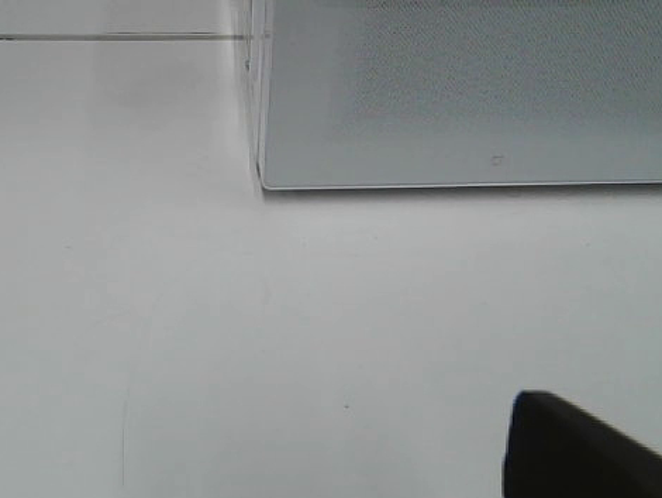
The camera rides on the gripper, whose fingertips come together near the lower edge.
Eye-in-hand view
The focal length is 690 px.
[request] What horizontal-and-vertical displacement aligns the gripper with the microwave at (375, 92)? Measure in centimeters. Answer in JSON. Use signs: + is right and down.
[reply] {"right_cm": 9.3, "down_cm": -4.2}
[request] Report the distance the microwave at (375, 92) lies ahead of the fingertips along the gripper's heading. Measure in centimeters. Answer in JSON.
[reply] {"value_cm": 36.7}
